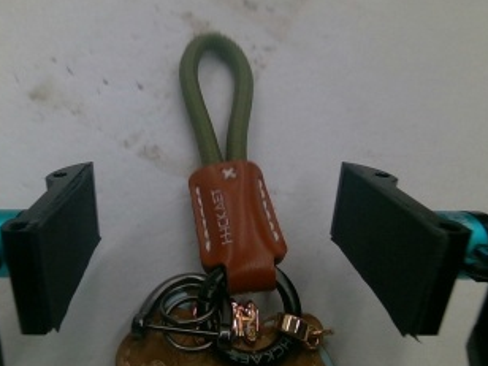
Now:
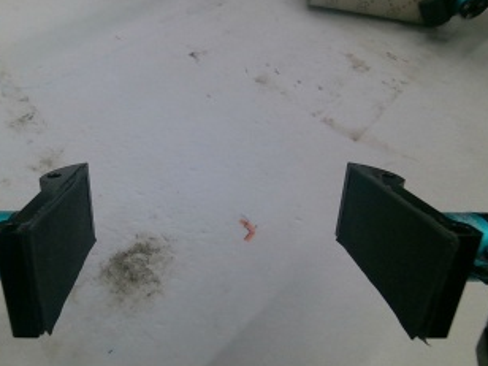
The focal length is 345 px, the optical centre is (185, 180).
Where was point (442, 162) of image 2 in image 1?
[330, 187]
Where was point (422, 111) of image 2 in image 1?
[296, 96]
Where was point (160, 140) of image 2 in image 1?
out of view
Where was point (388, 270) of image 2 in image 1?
on the gripper
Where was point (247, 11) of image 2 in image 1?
out of view
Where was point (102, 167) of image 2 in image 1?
out of view
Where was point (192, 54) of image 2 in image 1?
out of view
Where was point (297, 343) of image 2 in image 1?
out of view
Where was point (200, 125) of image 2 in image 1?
out of view
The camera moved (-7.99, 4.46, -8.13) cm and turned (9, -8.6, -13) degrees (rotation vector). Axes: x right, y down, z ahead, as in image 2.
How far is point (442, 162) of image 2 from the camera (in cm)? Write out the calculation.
Same point in image 1: (330, 187)
Lens distortion: small
With the camera's turn undone = (330, 187) rotated by (-9, 8.6, 13) degrees = (387, 287)
Parallax in y = 287 - 162 = 125 px
Pixels from centre = 287 - 180 = 107 px
Depth = (focal length * move down - pixels from centre * move ahead) / parallax = (345 * 4.46 - 107 * (-8.13)) / 125 = (1538.7 - (-869.91)) / 125 = 2408.61 / 125 = 19.3 cm
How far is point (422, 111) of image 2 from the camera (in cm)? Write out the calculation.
Same point in image 1: (296, 96)
Lens distortion: small
With the camera's turn undone = (296, 96) rotated by (-9, 8.6, 13) degrees = (364, 182)
Parallax in y = 182 - 111 = 71 px
Pixels from centre = 182 - 180 = 2 px
Depth = (focal length * move down - pixels from centre * move ahead) / parallax = (345 * 4.46 - 2 * (-8.13)) / 71 = (1538.7 - (-16.26)) / 71 = 1554.96 / 71 = 21.9 cm
